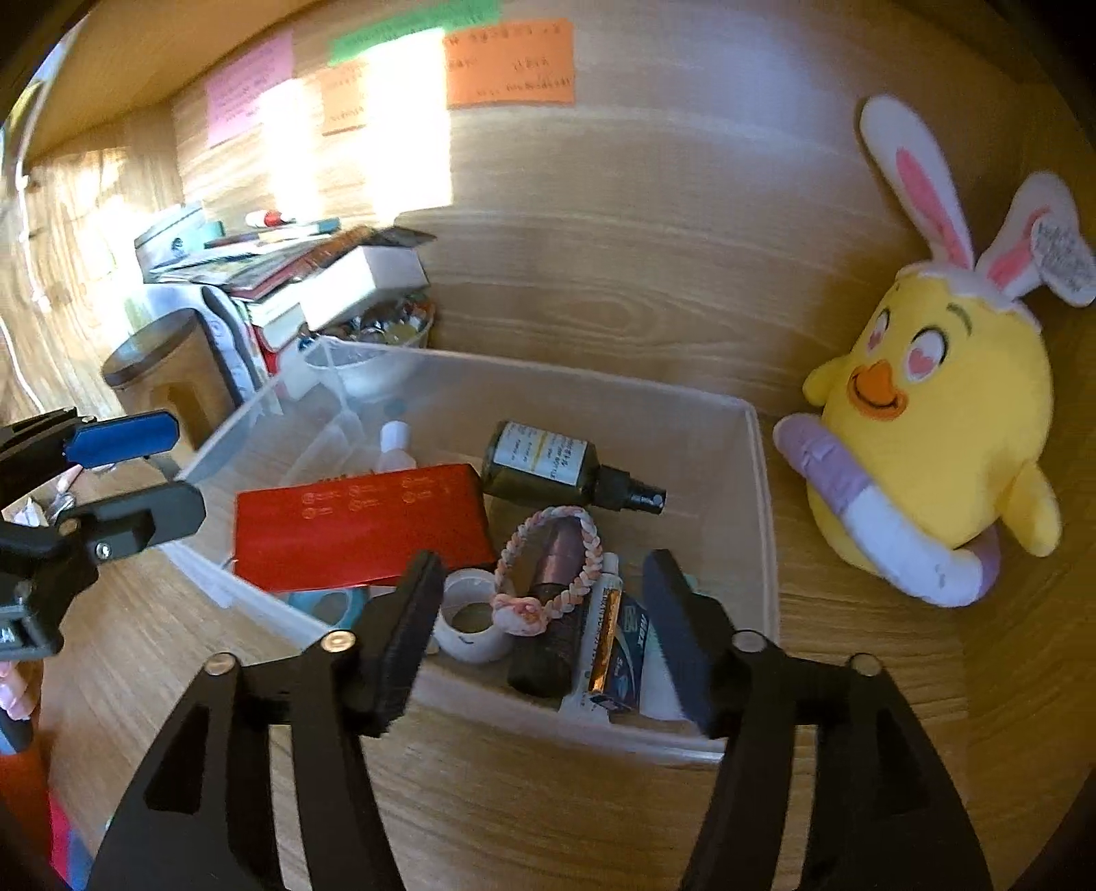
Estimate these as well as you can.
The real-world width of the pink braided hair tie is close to 4.0 centimetres.
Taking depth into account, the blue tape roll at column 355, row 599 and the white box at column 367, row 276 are 19.9 centimetres apart.
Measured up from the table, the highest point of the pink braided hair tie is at 4.1 centimetres.
